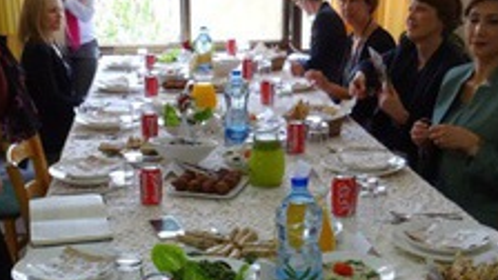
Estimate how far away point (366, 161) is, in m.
2.246
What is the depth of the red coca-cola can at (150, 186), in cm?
191.5
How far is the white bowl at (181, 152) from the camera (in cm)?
220.9
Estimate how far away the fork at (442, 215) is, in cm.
181.4
